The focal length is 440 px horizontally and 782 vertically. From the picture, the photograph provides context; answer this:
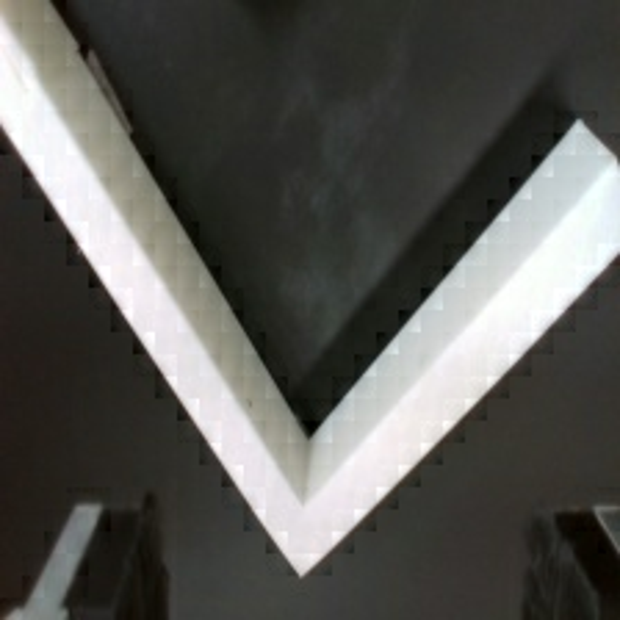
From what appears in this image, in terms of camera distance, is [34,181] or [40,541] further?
[40,541]

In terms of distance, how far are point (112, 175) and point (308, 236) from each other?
84mm

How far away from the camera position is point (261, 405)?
0.208 metres

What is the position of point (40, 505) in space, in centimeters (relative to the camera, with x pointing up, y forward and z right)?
(-6.7, 26.0, -16.3)

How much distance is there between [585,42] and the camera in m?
0.174

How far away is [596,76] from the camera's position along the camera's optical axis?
0.581ft

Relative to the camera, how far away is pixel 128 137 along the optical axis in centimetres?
19.7

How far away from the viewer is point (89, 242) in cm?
17.9

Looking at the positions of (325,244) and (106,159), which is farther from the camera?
(325,244)

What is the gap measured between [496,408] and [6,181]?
24.6cm

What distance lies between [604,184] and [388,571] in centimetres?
16.0

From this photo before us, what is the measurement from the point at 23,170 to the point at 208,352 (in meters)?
0.103

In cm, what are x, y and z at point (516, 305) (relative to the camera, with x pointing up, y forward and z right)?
(0.0, 17.4, 8.0)

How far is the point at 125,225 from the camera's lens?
6.98 inches

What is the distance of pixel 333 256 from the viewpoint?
20.5 centimetres

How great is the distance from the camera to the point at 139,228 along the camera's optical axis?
182 millimetres

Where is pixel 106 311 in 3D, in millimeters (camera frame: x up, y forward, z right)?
(-2, 222, -105)

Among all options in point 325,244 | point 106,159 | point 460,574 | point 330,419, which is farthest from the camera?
point 460,574

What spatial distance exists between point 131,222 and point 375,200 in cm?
10.4

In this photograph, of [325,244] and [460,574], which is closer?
[325,244]

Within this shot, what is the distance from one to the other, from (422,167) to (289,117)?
5.9 centimetres

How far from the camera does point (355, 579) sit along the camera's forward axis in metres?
0.259

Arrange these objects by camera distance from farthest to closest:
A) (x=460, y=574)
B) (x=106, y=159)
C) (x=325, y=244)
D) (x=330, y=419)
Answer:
(x=460, y=574), (x=330, y=419), (x=325, y=244), (x=106, y=159)
